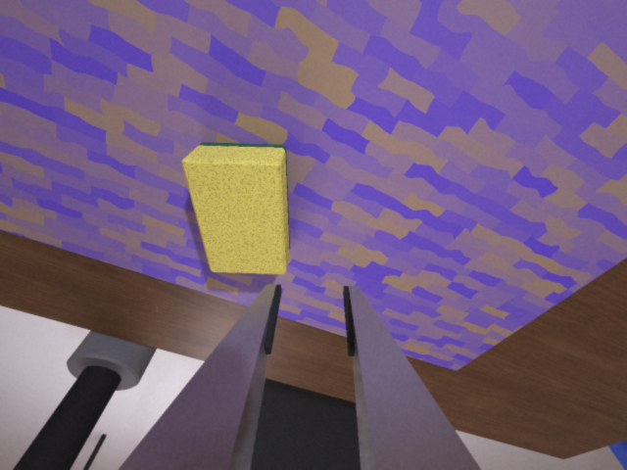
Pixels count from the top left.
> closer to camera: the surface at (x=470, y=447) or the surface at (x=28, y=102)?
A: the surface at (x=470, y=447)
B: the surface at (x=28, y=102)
B
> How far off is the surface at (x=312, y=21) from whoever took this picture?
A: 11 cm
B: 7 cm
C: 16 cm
C
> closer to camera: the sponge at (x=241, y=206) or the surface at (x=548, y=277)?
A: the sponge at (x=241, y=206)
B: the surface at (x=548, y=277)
A
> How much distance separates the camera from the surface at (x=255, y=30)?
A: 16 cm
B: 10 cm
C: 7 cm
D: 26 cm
A
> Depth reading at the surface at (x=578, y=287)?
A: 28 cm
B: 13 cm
A
